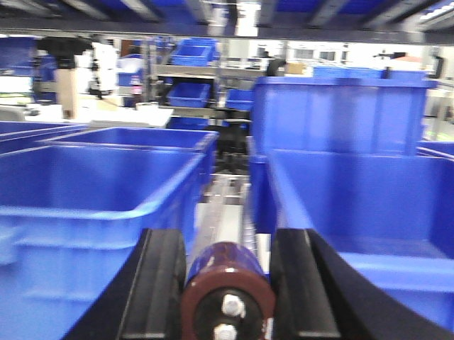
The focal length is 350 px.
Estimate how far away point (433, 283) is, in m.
0.247
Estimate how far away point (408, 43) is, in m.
0.936
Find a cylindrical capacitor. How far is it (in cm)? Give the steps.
Location: (229, 287)
Edges: (184, 290), (272, 290)
Size in pixels = 272 − 184 = 88 px
True size ≈ 2.5 cm
Depth = focal length × true size ÷ size in pixels = 350 × 2.5 ÷ 88 = 9.9 cm
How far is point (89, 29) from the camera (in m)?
1.003
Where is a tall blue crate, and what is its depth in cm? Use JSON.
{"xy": [333, 113], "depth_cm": 70.2}
